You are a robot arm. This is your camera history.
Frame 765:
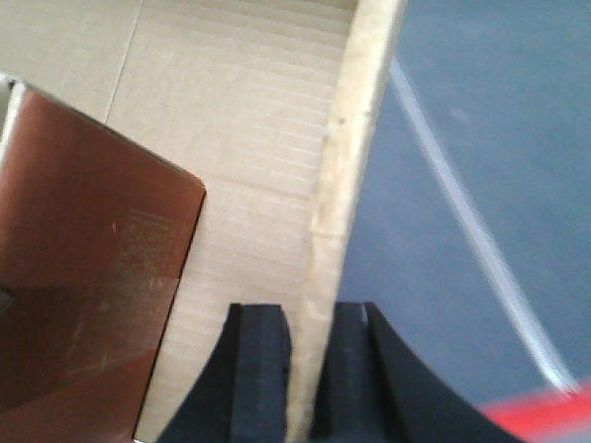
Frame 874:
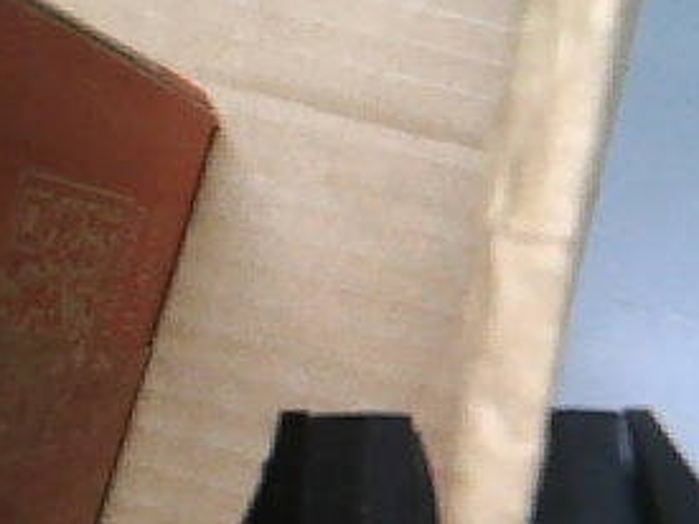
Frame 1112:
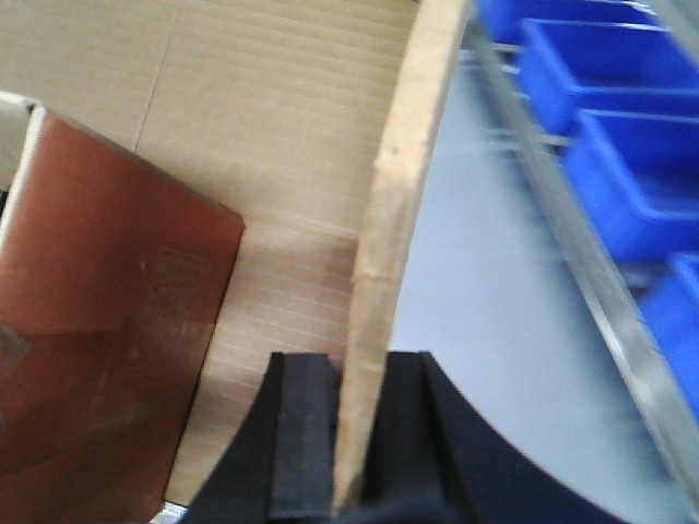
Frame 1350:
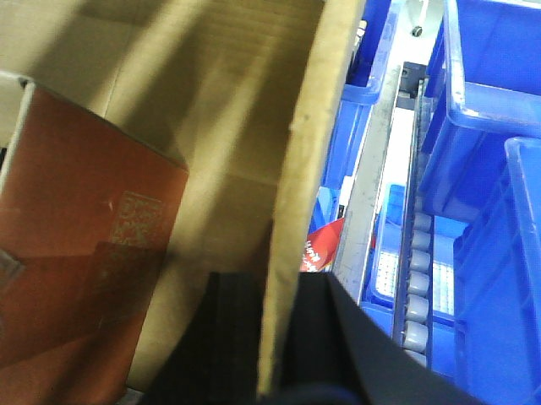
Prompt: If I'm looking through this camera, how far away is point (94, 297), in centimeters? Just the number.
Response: 21.5

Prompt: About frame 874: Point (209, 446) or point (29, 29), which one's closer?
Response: point (29, 29)

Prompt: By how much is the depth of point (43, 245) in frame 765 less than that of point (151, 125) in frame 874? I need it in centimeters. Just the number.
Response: 9.9

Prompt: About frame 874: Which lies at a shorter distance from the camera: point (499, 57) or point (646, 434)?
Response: point (646, 434)

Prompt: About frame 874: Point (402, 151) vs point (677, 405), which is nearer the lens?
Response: point (402, 151)

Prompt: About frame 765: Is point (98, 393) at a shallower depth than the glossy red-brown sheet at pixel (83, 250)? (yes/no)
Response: No.

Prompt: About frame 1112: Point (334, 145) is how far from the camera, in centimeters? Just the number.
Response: 27.2

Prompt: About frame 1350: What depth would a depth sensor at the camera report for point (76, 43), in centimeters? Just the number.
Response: 29.4

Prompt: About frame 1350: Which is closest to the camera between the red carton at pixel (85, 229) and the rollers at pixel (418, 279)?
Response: red carton

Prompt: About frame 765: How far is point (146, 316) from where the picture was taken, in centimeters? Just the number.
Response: 23.7

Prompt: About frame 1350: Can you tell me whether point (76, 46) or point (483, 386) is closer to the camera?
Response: point (76, 46)

